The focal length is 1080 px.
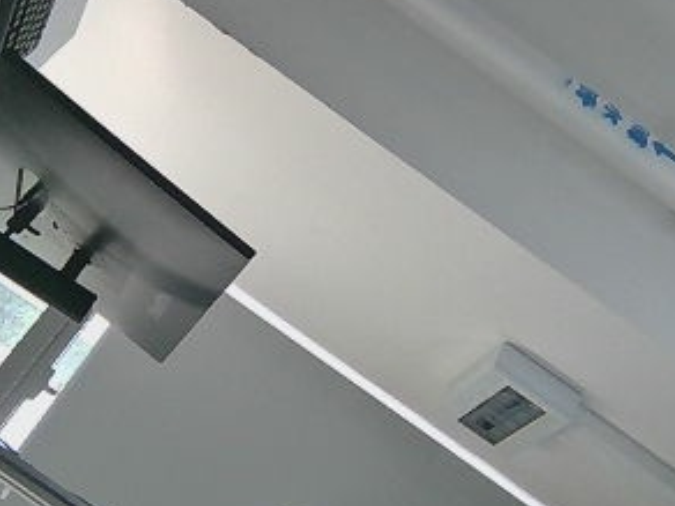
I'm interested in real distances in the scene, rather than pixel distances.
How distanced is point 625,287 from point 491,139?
460 mm

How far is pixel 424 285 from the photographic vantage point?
2697mm

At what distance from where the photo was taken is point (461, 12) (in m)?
2.528

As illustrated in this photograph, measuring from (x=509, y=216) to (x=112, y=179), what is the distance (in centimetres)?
154.8

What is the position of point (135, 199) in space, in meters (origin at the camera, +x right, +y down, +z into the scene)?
(-0.205, -0.054, 1.076)

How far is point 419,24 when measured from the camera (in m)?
2.611

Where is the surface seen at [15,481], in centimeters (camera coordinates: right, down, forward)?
(-40.7, 28.9, 133.1)

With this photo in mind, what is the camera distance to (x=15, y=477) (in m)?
1.332

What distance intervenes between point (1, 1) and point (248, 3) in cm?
116.4

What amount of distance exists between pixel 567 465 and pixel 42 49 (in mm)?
1858

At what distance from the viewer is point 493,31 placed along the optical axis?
99.86 inches

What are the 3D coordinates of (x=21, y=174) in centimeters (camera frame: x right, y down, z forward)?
(-35.8, -8.9, 119.7)

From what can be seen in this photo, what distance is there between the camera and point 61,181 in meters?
1.145

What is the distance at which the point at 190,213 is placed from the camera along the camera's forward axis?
3.384ft

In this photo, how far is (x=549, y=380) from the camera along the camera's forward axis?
8.887 ft

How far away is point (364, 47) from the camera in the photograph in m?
2.532
